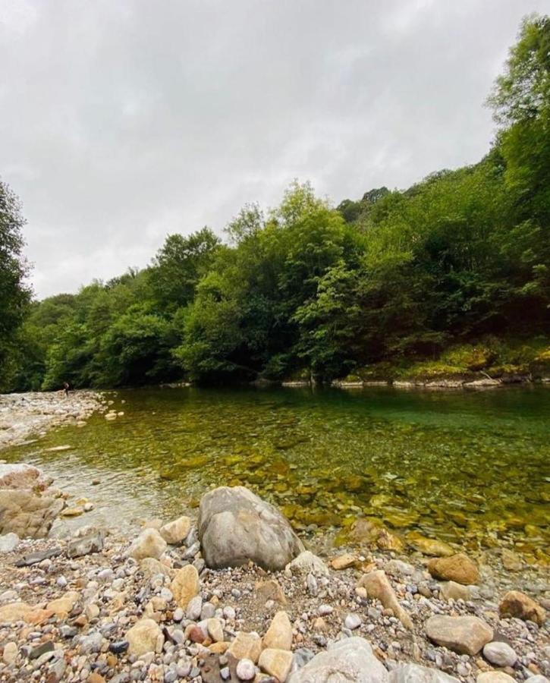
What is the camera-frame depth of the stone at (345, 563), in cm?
313.7
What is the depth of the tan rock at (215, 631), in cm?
217.6
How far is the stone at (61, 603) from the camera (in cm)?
246.9
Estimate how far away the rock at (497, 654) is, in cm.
192.6
